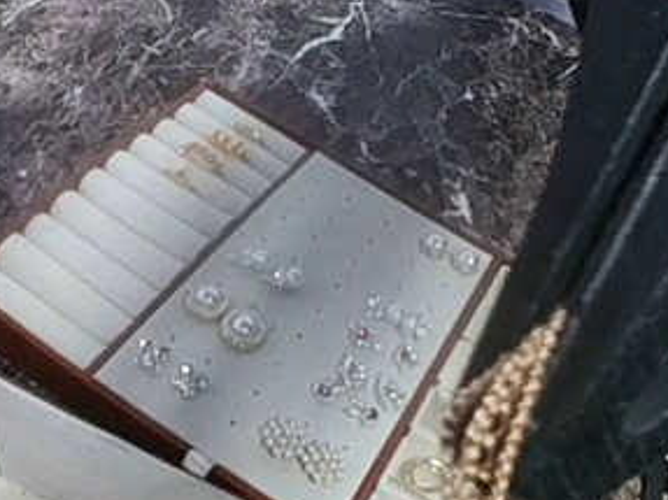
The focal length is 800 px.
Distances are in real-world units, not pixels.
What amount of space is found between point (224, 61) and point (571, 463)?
0.352 metres

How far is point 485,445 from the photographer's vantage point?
8.7 centimetres

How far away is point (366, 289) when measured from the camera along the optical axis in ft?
0.967

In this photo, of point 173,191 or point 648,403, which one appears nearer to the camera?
point 648,403

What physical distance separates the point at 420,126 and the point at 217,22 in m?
0.127

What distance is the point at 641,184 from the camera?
0.085 meters

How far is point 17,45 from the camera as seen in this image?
369mm

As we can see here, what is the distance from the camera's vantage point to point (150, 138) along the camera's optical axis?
0.318m

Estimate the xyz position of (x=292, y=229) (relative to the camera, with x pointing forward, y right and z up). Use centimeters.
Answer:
(30.6, -1.6, 0.8)

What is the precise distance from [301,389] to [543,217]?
0.176 metres

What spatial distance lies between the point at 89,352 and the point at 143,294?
31 millimetres

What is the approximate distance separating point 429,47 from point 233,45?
0.123 metres

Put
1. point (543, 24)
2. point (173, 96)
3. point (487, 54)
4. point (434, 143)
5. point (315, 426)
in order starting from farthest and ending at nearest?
1. point (543, 24)
2. point (487, 54)
3. point (434, 143)
4. point (173, 96)
5. point (315, 426)

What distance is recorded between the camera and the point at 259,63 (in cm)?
41.0

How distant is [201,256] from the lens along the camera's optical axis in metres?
0.285

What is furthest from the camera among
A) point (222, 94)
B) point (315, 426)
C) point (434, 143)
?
point (434, 143)

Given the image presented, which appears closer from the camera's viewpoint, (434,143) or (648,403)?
(648,403)

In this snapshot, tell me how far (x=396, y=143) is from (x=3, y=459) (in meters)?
0.249

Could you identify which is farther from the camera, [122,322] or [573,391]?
[122,322]

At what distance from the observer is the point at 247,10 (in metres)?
0.444

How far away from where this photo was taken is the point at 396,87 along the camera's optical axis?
0.432m

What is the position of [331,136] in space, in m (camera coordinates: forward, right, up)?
(0.386, -0.001, 0.055)

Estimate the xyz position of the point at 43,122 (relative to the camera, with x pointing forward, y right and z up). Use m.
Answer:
(0.340, -0.131, 0.056)
